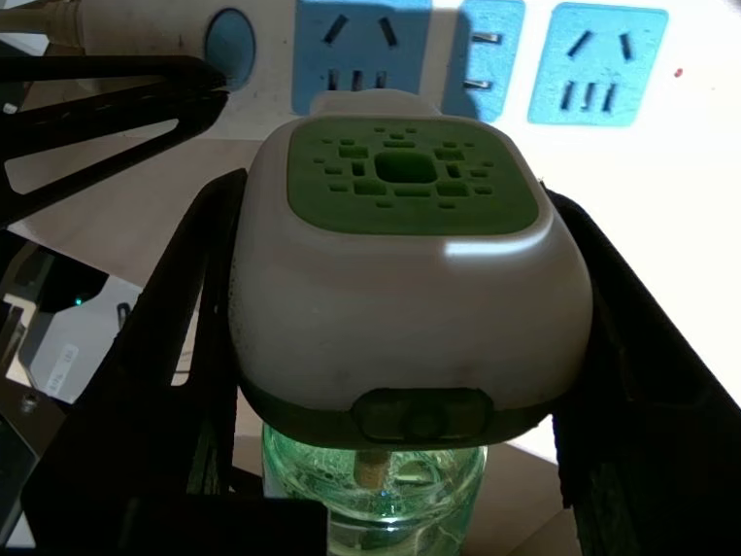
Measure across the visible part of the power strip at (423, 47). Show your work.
Physical span ≈ 16.2 cm
Edge pixels: (83, 21), (675, 67)
Apparent span = sqrt((675 - 83)^2 + (67 - 21)^2) = 594 px
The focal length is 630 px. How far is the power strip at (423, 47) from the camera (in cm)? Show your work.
Distance = focal length * physical span / apparent span = 630 * 16.2 / 594 = 17.2 cm
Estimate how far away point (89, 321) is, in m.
0.88
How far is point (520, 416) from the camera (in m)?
0.08
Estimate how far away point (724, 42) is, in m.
0.21
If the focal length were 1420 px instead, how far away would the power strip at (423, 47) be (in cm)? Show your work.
Distance = focal length * physical span / apparent span = 1420 * 16.2 / 594 = 38.7 cm
